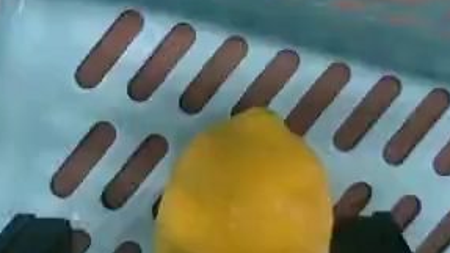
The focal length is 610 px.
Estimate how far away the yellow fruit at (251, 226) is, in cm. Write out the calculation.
True size ≈ 6.3 cm
Opposite edges: (154, 243), (332, 213)
Apparent size = sqrt((332 - 154)^2 + (243 - 213)^2) = 181 px
Distance from the camera = focal length * true size / apparent size = 610 * 6.3 / 181 = 21.2 cm
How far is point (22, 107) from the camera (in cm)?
24.7
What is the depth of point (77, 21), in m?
0.246
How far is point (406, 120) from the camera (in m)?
0.253
